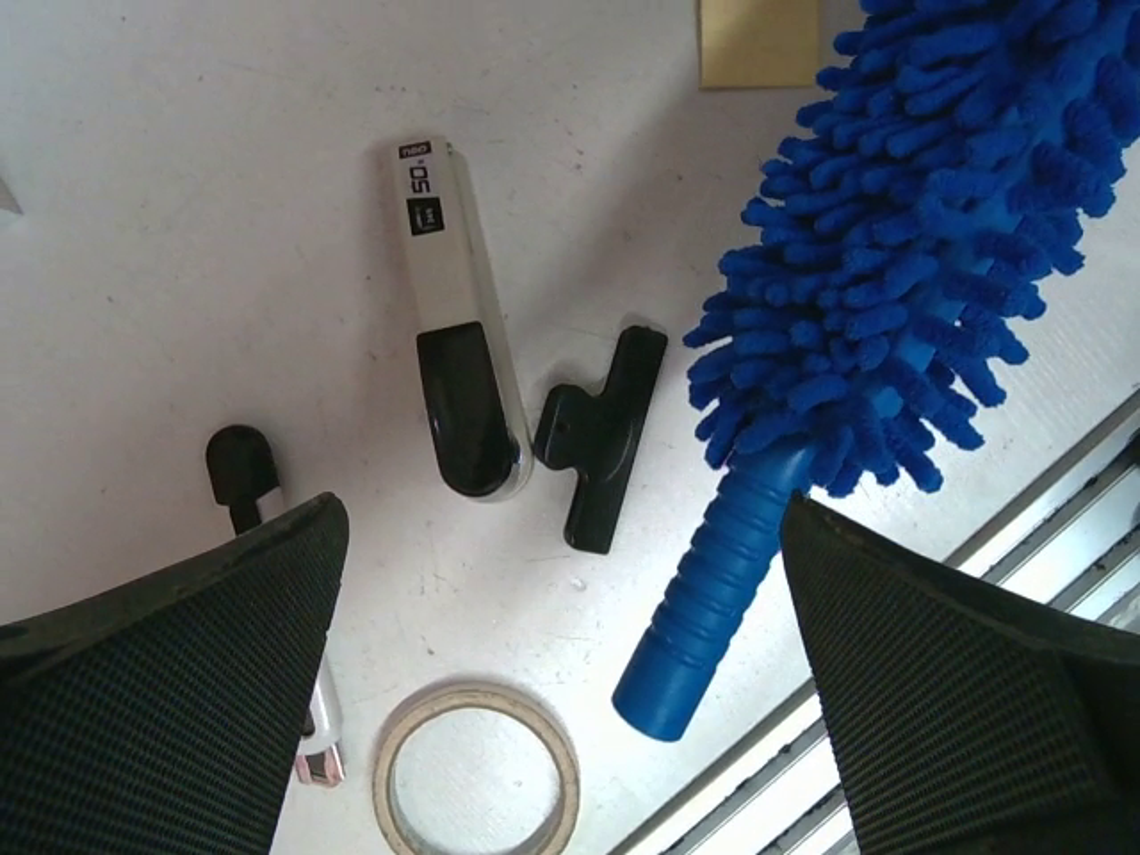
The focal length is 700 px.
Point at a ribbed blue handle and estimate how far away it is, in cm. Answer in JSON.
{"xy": [679, 654], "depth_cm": 18.8}
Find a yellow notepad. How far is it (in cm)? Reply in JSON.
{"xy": [757, 43], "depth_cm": 30.1}
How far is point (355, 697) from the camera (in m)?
0.32
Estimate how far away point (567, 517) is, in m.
0.31
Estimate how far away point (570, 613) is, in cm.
31.4
